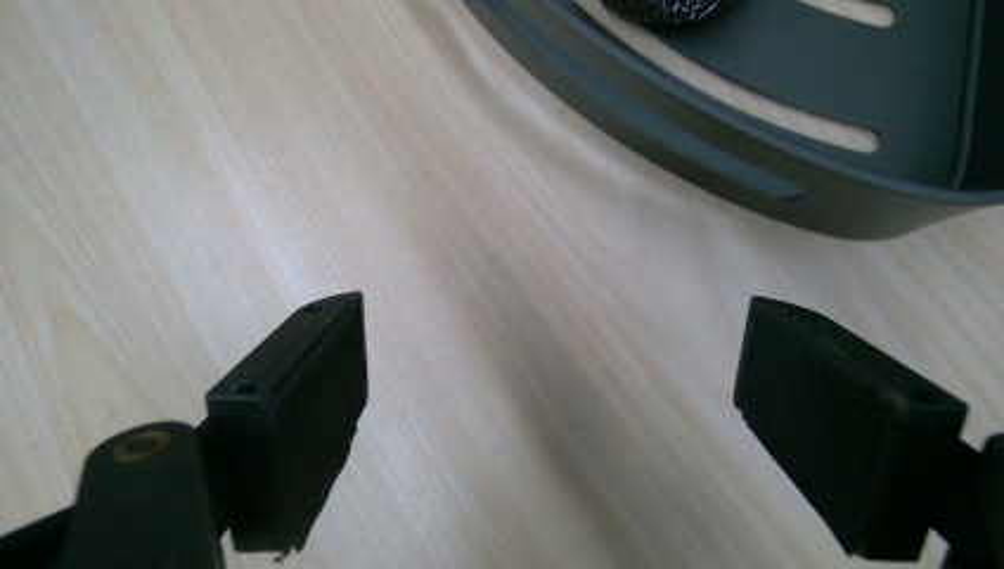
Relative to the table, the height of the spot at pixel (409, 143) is 0 mm.
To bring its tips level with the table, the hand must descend 43 mm.
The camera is 156 mm above the table.
